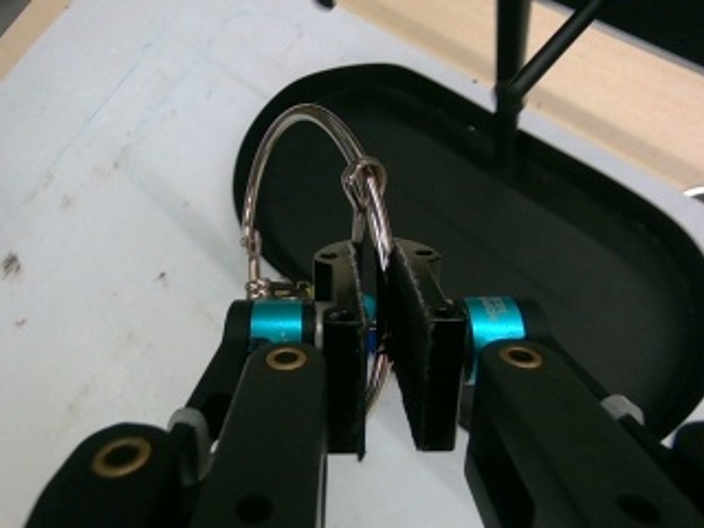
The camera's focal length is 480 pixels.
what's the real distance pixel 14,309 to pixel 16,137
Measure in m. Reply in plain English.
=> The straight-line distance between pixel 14,309 and pixel 16,137 is 0.171m.
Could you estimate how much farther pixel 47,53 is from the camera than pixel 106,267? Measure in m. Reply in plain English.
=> From the viewpoint, pixel 47,53 is farther than pixel 106,267 by approximately 0.085m.
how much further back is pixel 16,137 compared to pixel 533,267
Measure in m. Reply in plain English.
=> The extra depth of pixel 16,137 over pixel 533,267 is 0.145m.
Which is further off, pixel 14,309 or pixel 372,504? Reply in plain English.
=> Between pixel 14,309 and pixel 372,504, the one lying at greater depth is pixel 14,309.
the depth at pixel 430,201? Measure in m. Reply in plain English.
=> The picture puts pixel 430,201 at a depth of 0.314m.
